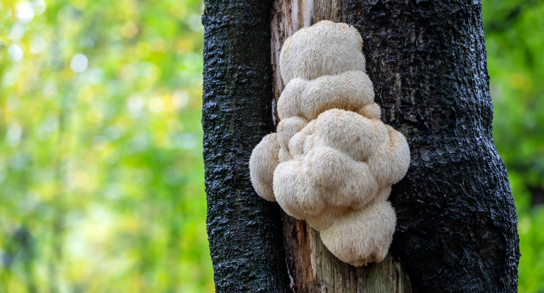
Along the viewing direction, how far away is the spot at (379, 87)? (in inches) Roughly 23.8 in.
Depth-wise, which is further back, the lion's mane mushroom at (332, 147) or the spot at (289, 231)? My answer is the spot at (289, 231).
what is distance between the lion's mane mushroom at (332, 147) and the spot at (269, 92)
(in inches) Close to 8.6 in.
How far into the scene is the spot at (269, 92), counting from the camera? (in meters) It's about 0.724 m away.
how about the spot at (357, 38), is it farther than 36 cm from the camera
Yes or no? yes
